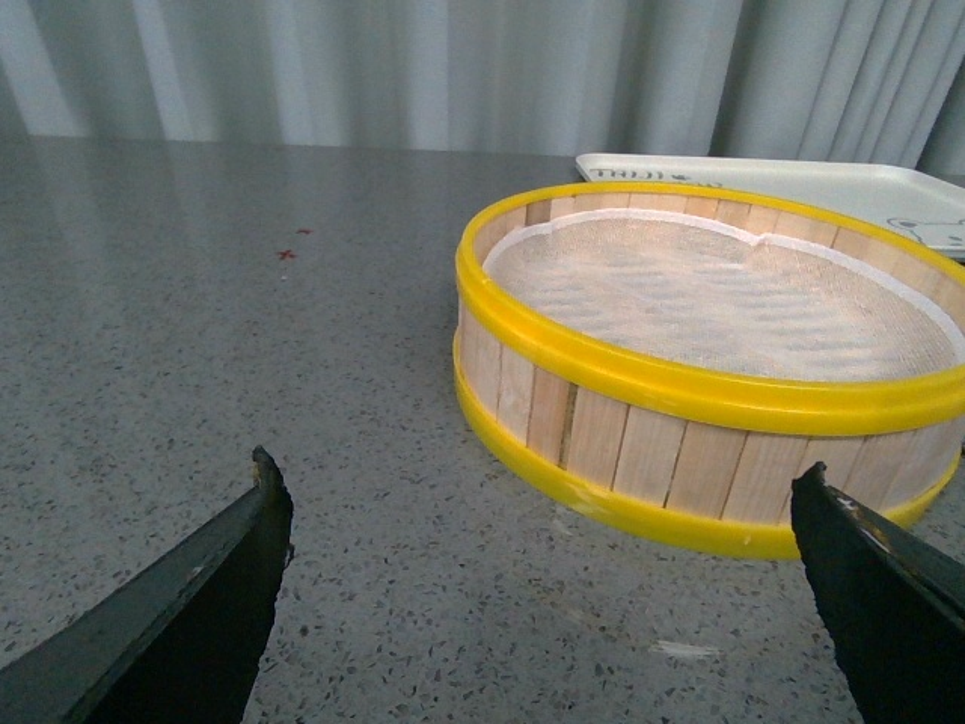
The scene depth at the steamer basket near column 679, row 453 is 18.5 cm.
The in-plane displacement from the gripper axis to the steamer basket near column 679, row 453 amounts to 5.2 cm right and 4.5 cm down.
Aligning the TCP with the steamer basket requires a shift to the right.
